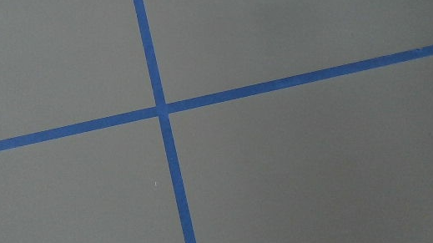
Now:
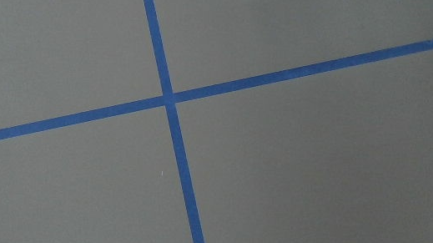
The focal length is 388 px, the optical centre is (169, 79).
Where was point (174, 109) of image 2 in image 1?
[167, 120]
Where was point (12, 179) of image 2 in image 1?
[6, 191]
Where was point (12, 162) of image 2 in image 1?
[6, 174]
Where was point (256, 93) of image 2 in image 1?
[248, 102]
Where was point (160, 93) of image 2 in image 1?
[153, 104]
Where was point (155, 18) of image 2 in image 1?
[148, 30]
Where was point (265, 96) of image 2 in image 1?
[257, 105]
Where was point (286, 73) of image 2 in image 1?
[278, 82]
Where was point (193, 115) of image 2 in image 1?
[186, 125]
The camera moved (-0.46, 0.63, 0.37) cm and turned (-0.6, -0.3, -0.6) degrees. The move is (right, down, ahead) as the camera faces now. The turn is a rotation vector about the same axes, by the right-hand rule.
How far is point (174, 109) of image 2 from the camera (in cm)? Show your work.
Same point in image 1: (167, 120)
Lens distortion: small
With the camera's turn undone = (167, 120) rotated by (0.6, 0.3, 0.6) degrees = (169, 116)
Shift in y = 116 - 109 = 7 px, too small to triangulate
Depth ≈ 37.6 cm
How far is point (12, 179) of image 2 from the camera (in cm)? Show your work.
Same point in image 1: (6, 191)
Lens distortion: small
With the camera's turn undone = (6, 191) rotated by (0.6, 0.3, 0.6) degrees = (8, 185)
Shift in y = 185 - 179 = 6 px, too small to triangulate
Depth ≈ 36.6 cm
